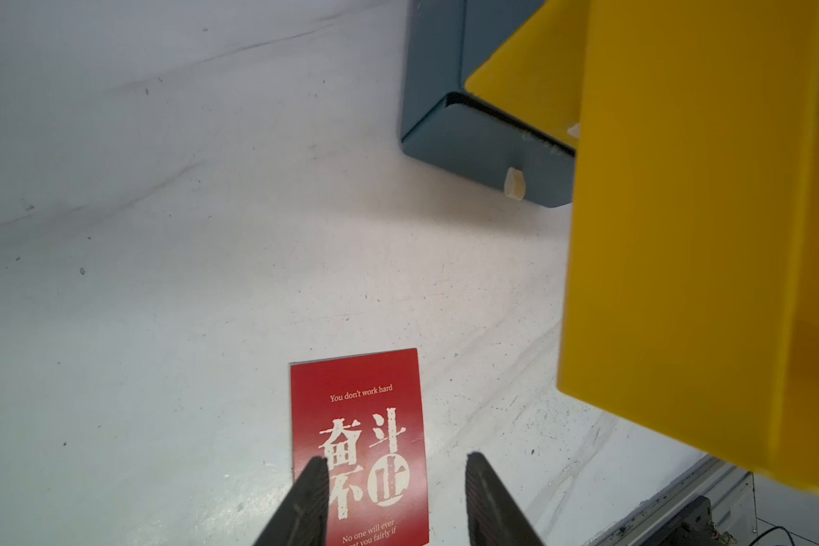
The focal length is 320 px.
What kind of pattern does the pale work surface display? The pale surface displays faint grey, marble-like veins along with scattered dark specks.
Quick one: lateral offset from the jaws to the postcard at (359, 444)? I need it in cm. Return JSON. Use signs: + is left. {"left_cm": 2.1}
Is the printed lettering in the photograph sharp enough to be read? Yes, much of the printed lettering is sharp enough to be read.
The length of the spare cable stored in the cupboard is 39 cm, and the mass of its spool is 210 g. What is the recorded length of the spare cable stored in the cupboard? The recorded length of the spare cable is 39 cm.
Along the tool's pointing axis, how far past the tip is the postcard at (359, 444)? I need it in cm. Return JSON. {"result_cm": 9.3}
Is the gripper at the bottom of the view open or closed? The gripper is open, with a clear gap between its two dark fingers.
